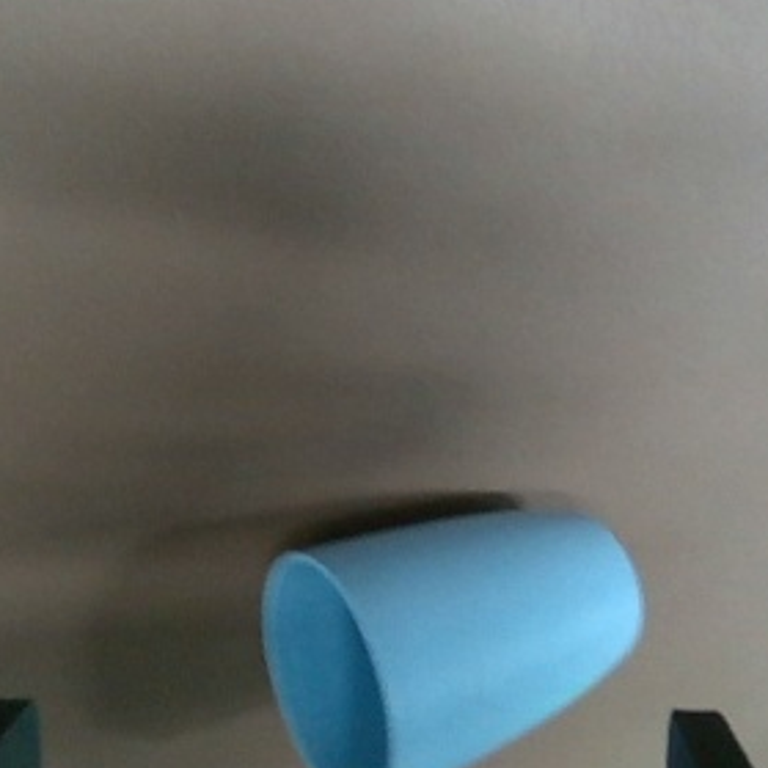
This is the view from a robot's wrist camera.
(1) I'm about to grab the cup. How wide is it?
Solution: 6.9 cm.
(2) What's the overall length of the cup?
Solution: 12.0 cm.
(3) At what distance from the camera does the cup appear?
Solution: 29.2 cm.
